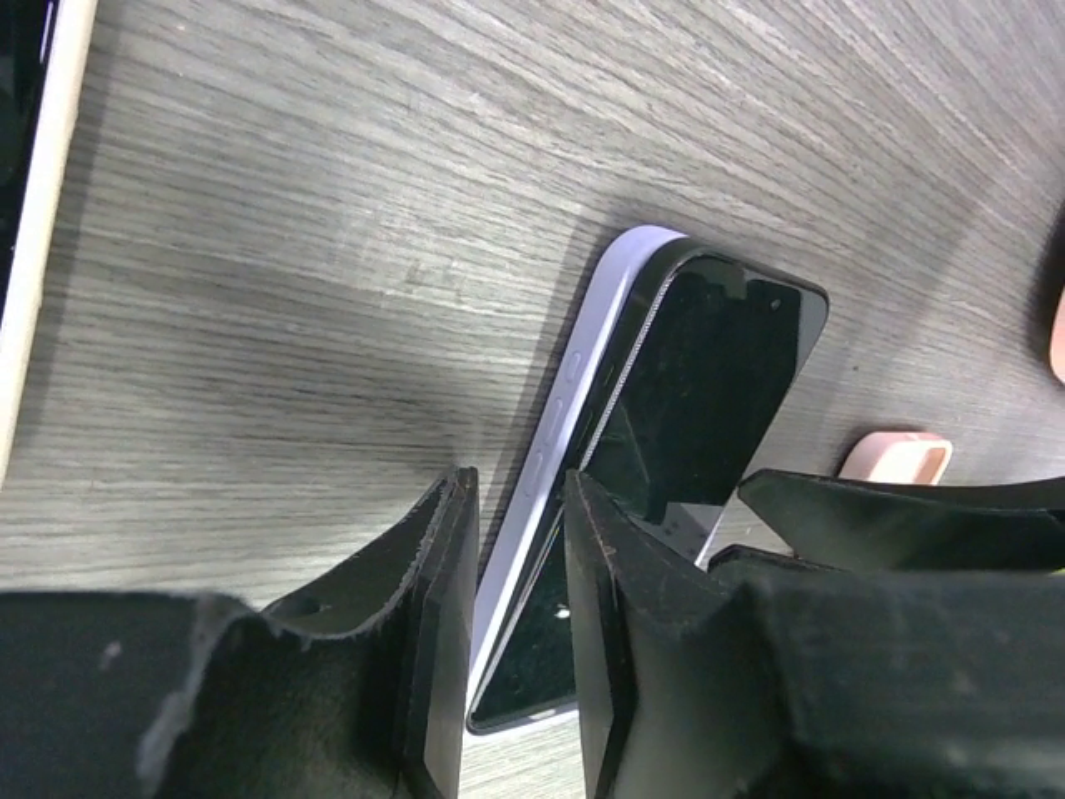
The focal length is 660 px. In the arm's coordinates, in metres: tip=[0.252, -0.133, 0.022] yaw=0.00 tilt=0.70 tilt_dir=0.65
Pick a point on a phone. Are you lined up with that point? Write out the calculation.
Phone: pixel (716, 333)
Where the gripper would land if it went straight down: (491, 459)
Gap right in the image ≈ 0.051 m
Gap up in the image ≈ 0.028 m
Image right, in the arm's axes = (cos(yaw), sin(yaw)) = (cos(0.00), sin(0.00)) = (1.000, 0.000)
Image up, in the arm's axes = (-sin(yaw), cos(yaw)) = (0.000, 1.000)
Move = gap right * image right + gap up * image up = 0.051 * (1.000, 0.000) + 0.028 * (0.000, 1.000) = (0.051, 0.028) m
New position = tip + move = (0.252, -0.133) + (0.051, 0.028) = (0.303, -0.105) m
Length of the move = sqrt(0.051^2 + 0.028^2) = 0.058 m
Lined up (within 0.02 m)? 0.058 >= 0.02, so no
